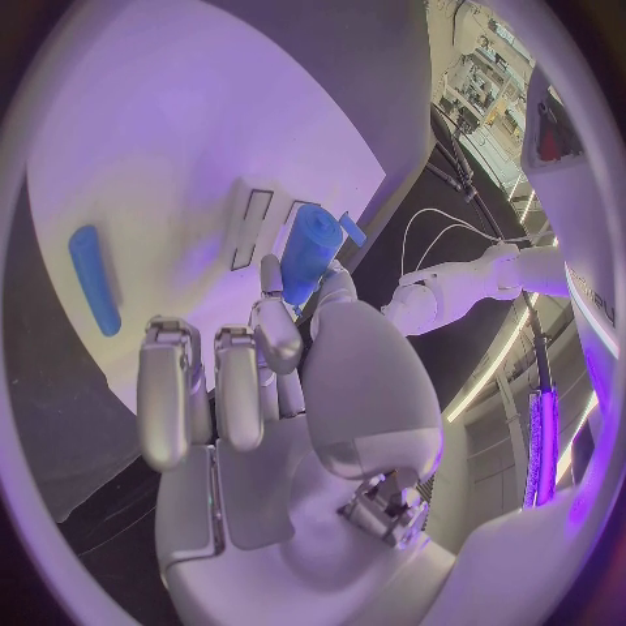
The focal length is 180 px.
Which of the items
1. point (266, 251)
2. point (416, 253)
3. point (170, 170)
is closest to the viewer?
point (170, 170)

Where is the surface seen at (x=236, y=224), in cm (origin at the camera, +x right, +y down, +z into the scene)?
(-5.0, -4.9, 11.3)

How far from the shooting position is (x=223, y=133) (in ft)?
0.216

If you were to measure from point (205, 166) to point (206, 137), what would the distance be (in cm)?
1.3

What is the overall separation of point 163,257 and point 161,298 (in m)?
0.028

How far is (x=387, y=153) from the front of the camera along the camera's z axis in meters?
0.214

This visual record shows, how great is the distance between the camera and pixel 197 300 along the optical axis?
0.131 metres

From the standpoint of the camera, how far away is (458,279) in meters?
0.315

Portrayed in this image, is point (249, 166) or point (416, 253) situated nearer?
point (249, 166)

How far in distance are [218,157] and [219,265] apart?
69mm

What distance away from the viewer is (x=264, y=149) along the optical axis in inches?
3.53

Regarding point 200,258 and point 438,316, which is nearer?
point 200,258

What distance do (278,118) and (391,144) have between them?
221 millimetres

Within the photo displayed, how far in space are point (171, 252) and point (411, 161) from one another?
1.612 ft

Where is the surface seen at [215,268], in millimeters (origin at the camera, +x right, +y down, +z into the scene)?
(-71, -28, 126)

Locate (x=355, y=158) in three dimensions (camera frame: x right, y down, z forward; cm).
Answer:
(5.4, -13.9, 16.7)

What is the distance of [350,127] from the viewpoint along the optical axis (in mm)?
126

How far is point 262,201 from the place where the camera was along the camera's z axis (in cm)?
10.6

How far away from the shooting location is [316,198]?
6.55 inches

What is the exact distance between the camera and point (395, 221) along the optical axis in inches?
24.35

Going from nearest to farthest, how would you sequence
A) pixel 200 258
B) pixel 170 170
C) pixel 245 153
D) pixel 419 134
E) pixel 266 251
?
pixel 170 170 → pixel 245 153 → pixel 200 258 → pixel 266 251 → pixel 419 134

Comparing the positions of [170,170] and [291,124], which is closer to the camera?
[170,170]

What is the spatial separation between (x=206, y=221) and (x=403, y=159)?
15.10 inches
